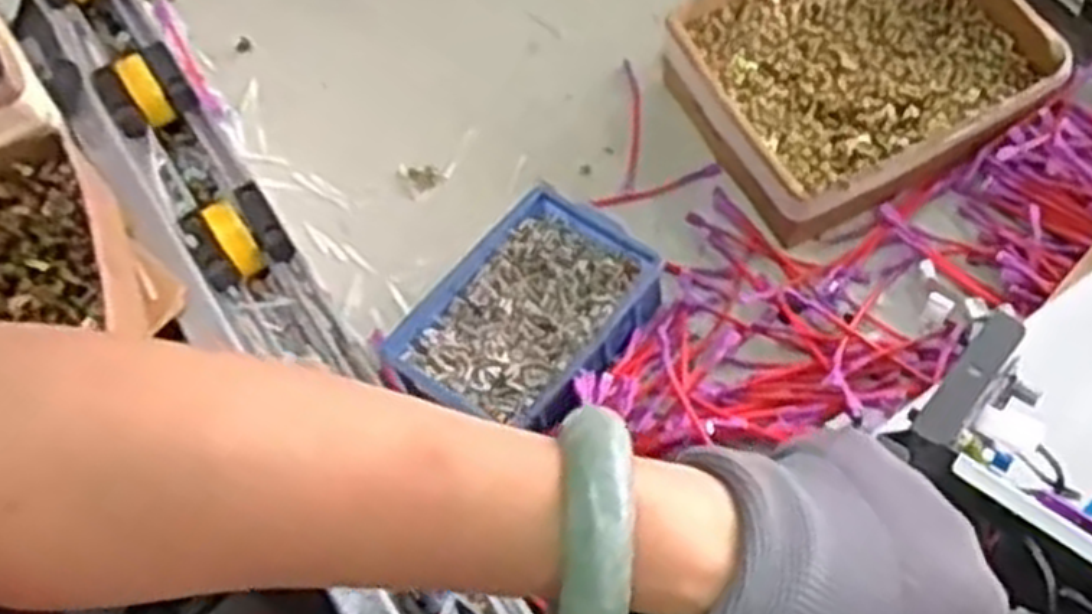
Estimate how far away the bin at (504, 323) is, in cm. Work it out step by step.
Edges: (608, 219), (452, 408)
Real span ~ 14.4 cm
Apparent span = sqrt((608 - 452)**2 + (408 - 219)**2) = 245 px
Focal length ~ 1150 px
Distance = focal length * real span / apparent span = 1150 * 14.4 / 245 = 67.6 cm
